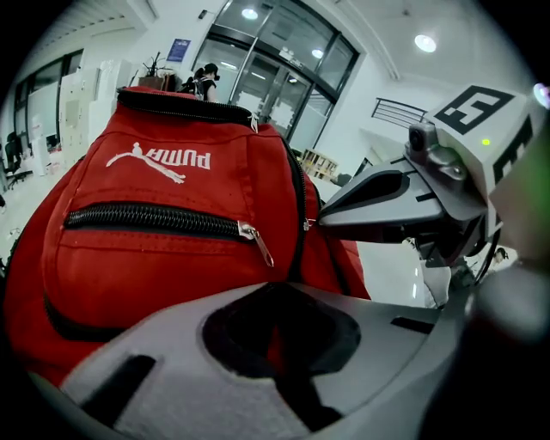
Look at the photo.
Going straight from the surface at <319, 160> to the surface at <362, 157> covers three hundred forty-four centimetres.
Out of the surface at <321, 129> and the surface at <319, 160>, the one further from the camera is the surface at <321, 129>.
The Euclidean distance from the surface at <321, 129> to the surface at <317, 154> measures one hundred eighty-five centimetres.
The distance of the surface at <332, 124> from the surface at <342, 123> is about thirty-seven centimetres.
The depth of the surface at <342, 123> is two hundred ninety-four centimetres.
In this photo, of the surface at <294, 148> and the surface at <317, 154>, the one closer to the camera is the surface at <317, 154>.
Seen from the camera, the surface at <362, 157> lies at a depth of four hundred fifteen centimetres.
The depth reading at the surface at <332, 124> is two hundred ninety-two centimetres.
